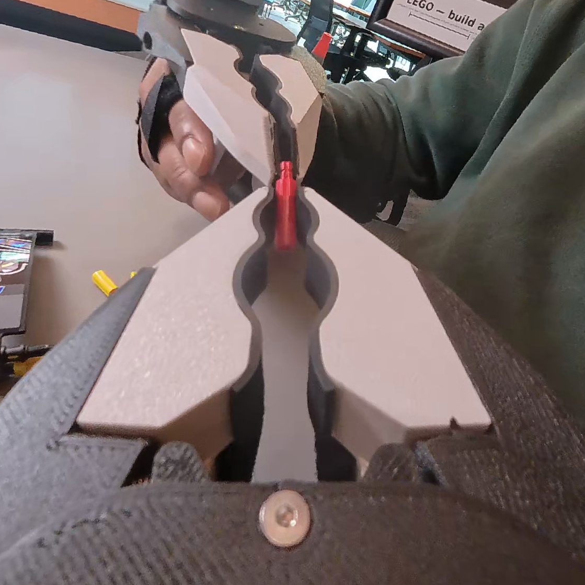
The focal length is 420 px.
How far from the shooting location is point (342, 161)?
36.6 cm

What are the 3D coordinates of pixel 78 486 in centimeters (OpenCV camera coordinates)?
(-2.9, 2.5, 6.1)

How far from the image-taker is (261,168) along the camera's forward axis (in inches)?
5.65

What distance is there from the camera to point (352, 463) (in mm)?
197

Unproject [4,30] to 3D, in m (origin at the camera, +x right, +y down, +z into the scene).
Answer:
(-0.359, -0.330, 0.477)

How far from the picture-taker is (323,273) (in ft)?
0.329

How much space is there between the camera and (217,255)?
10.0cm

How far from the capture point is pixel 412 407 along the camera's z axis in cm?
7.1

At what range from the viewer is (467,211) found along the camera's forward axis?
27.6cm

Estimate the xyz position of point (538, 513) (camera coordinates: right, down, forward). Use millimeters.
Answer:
(32, 27, 60)

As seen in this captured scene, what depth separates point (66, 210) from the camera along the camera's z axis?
272mm

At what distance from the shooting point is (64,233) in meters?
0.255
